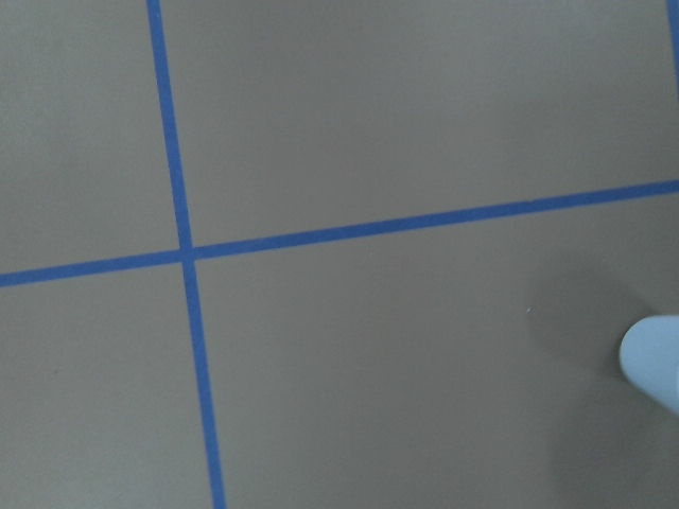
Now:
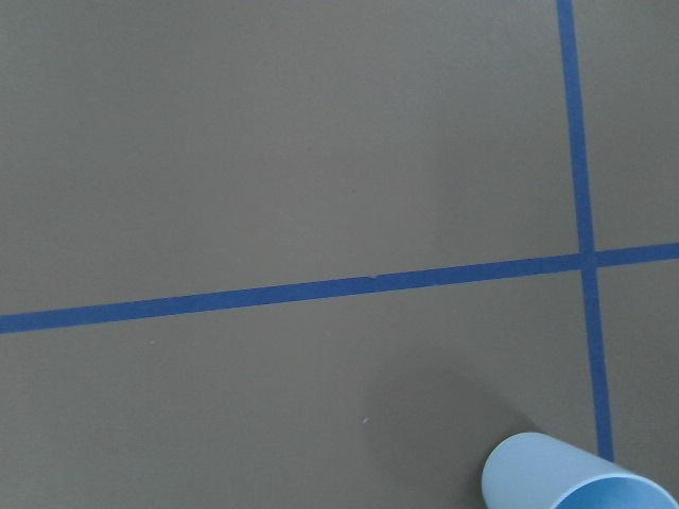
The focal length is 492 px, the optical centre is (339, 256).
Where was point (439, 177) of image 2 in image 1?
[577, 123]
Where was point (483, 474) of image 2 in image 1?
[620, 350]
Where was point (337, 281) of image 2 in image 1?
[503, 205]
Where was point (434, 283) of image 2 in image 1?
[576, 204]
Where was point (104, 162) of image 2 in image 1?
[331, 125]
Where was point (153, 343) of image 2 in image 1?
[370, 254]
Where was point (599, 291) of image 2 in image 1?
out of view
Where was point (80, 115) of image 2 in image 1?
[312, 91]
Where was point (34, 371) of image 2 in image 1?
[288, 277]
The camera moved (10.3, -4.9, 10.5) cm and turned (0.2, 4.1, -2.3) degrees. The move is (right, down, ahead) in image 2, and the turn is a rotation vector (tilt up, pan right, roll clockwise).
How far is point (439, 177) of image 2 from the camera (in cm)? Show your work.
Match in image 1: (577, 123)
Lens distortion: small
Without the rotation = (577, 123) rotated by (-0.2, -4.1, 2.3) degrees = (540, 138)
Shift in x = 540 − 439 = 101 px
Pixels from centre = 540 − 339 = 201 px
Depth = (focal length × move right − pixels from centre × move ahead) / shift = (492 × 10.3 − 201 × 10.5) / 101 = (5067.6 − 2110.5) / 101 = 2957.1 / 101 = 29.3 cm
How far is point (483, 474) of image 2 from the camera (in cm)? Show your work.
Match in image 1: (620, 350)
Lens distortion: small
Without the rotation = (620, 350) rotated by (-0.2, -4.1, 2.3) degrees = (571, 358)
Shift in y = 358 − 474 = -116 px
Pixels from centre = 358 − 256 = 102 px
Depth = (focal length × move down − pixels from centre × move ahead) / shift = (492 × (-4.9) − 102 × 10.5) / (-116) = (-2410.8 − 1071) / (-116) = -3481.8 / (-116) = 30.0 cm
